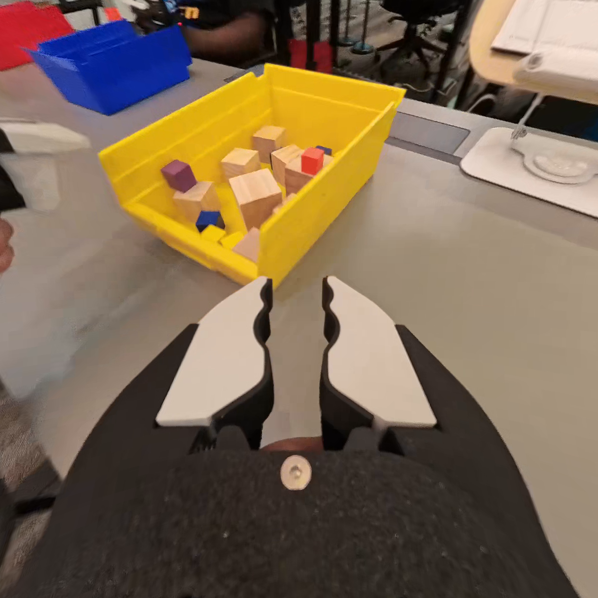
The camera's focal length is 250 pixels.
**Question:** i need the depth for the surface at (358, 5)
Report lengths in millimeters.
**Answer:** The depth is 3403 millimeters.

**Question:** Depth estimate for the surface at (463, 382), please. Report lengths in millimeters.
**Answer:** It's 219 millimeters away.

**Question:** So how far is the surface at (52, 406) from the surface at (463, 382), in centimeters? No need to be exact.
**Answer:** I get 36 centimeters.

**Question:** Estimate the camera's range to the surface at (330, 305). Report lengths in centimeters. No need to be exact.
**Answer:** 10 centimeters, roughly.

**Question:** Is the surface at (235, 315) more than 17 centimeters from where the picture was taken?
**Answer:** no

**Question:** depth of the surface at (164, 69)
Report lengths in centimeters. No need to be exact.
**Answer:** Around 64 centimeters.

